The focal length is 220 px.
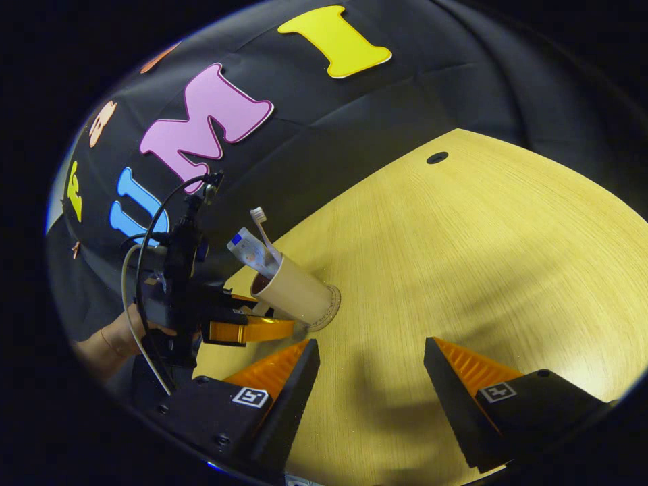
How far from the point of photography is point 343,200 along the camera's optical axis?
572 mm

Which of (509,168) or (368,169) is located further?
(368,169)

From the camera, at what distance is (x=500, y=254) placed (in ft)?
0.569

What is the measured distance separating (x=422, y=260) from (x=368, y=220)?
180 mm

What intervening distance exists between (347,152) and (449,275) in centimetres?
46.3

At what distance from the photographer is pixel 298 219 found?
0.684m

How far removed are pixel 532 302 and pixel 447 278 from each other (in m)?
0.102

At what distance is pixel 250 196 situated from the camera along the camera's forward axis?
2.002ft

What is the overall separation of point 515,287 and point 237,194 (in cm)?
66.8

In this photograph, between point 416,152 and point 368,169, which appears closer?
point 416,152

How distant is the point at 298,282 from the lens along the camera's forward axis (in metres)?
0.289

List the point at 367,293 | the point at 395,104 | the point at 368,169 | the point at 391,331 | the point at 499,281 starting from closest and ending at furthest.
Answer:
the point at 499,281 → the point at 391,331 → the point at 367,293 → the point at 395,104 → the point at 368,169

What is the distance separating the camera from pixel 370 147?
0.527m

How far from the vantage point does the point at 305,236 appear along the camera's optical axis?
0.571 m

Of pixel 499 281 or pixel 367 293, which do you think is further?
pixel 367 293

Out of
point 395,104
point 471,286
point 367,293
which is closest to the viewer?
point 471,286

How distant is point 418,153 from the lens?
484mm

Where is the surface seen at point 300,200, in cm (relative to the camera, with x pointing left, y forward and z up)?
(7.4, 63.8, 14.2)

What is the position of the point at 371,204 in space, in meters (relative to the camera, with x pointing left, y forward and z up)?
(-0.100, 0.450, 0.095)

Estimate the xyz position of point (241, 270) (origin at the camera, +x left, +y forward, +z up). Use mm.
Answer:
(326, 801, -117)

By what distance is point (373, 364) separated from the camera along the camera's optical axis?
0.197 metres

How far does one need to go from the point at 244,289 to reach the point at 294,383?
22.68 inches

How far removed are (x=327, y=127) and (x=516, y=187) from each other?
1.497ft
